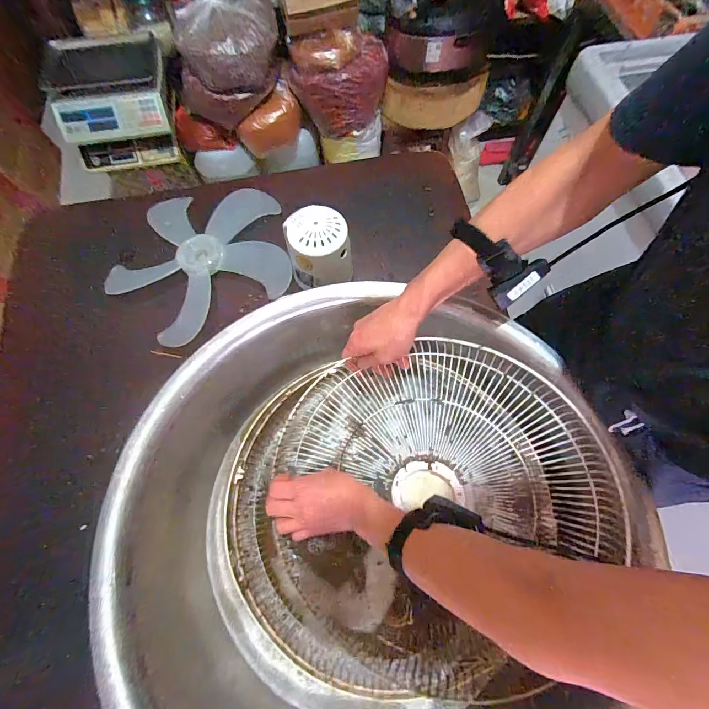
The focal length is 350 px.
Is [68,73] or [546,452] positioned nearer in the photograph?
[546,452]

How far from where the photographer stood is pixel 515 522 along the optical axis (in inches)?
18.33

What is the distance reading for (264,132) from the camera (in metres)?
1.190

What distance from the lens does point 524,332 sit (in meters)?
0.474

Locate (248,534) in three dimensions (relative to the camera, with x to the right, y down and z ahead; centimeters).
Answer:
(-15.8, 26.9, 53.1)

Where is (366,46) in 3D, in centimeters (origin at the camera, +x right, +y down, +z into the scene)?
(3.7, -92.6, 106.5)

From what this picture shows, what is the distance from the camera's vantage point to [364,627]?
1.611ft

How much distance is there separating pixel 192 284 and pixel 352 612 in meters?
0.603

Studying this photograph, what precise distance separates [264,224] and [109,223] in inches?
12.36

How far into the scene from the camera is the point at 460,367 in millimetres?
495

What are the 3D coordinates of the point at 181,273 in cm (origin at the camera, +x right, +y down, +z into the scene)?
(-33.0, -15.4, 67.7)

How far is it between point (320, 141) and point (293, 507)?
4.094 ft

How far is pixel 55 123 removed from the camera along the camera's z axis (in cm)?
105.5

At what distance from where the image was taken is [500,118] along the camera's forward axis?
151.0cm

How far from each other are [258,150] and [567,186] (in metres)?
1.196

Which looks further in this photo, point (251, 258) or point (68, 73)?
point (68, 73)

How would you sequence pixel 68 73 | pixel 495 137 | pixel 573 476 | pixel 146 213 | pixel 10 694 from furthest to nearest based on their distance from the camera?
pixel 495 137 → pixel 68 73 → pixel 146 213 → pixel 10 694 → pixel 573 476

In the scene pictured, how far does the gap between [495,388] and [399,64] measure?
1.117 meters

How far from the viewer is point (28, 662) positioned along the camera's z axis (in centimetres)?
54.6

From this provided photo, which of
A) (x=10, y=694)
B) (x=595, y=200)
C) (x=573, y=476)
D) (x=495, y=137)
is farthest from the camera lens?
(x=495, y=137)

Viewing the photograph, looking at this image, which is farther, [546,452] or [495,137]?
[495,137]

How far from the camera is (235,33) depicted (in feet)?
3.168

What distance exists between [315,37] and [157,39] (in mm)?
532
